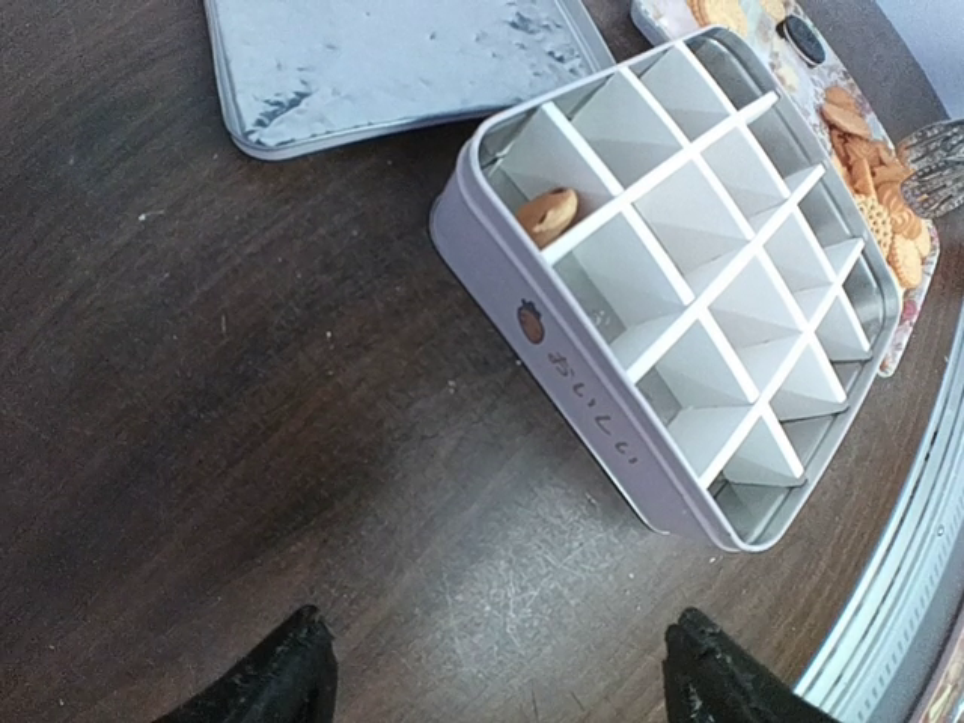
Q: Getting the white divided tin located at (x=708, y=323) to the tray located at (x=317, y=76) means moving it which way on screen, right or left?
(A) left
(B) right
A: (A) left
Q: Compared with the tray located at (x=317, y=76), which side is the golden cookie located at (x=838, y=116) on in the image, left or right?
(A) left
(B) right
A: (B) right
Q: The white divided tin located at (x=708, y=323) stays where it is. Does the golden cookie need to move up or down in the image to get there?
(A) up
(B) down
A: (B) down
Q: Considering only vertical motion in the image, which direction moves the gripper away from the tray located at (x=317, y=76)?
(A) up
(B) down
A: (B) down
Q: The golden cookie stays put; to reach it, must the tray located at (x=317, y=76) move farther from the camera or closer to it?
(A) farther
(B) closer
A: (A) farther
